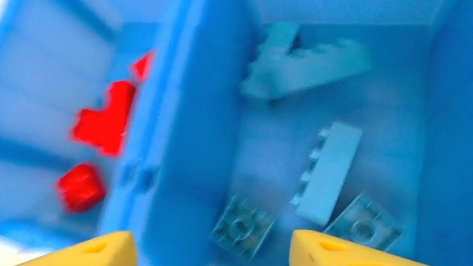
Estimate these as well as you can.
If the photo were rotated 180 degrees, which side of the red lego at (x=80, y=188) would the light blue lego at (x=322, y=181) be on, right or left?
(A) left
(B) right
Answer: (A)
If the long blue lego at (x=364, y=223) were in the middle of the frame, which direction, right or left, would the camera turn to put the red lego at (x=80, y=188) there instead?
(A) right
(B) left
Answer: (B)
If the photo were flipped vertically, which side would the light blue lego at (x=322, y=181) be on, left or right?
(A) left
(B) right
Answer: (B)
Suppose the image is mirrored so that its left and right trade places. Is the long blue lego at (x=364, y=223) then on the left or right side?
(A) right
(B) left
Answer: (B)
